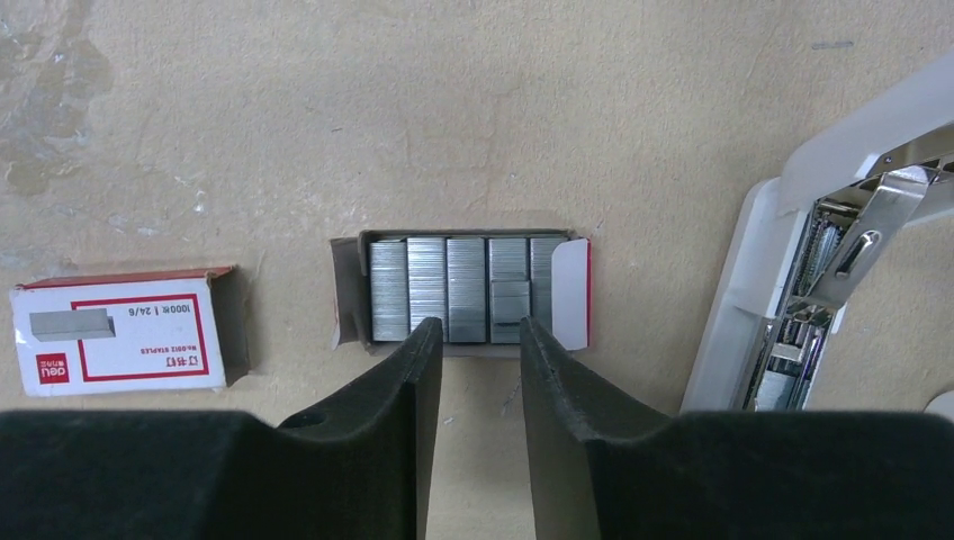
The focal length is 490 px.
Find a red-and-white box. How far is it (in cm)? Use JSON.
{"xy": [124, 332], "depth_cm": 15.6}
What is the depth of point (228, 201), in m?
0.166
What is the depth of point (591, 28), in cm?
15.5
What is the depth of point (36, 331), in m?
0.157
